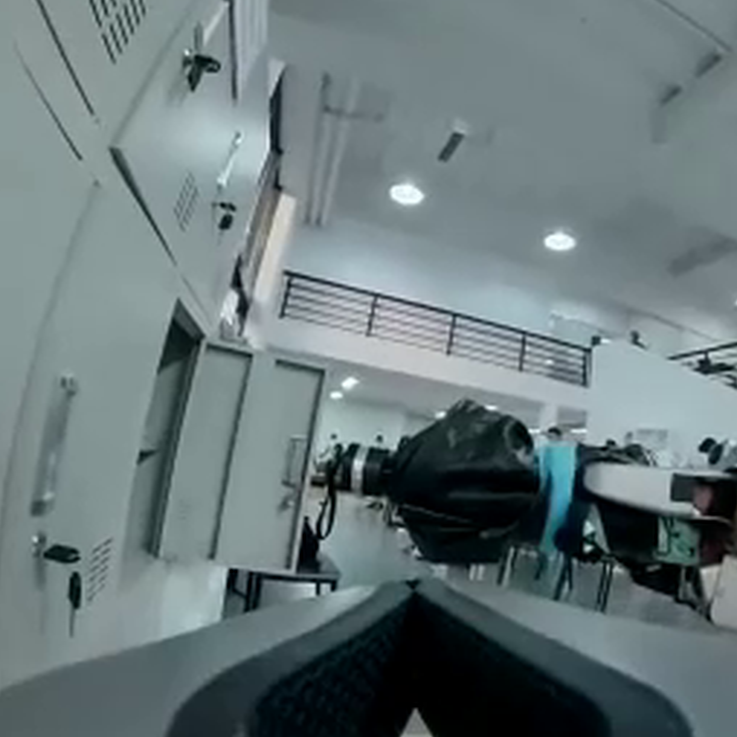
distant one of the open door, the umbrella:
the open door
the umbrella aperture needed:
12 cm
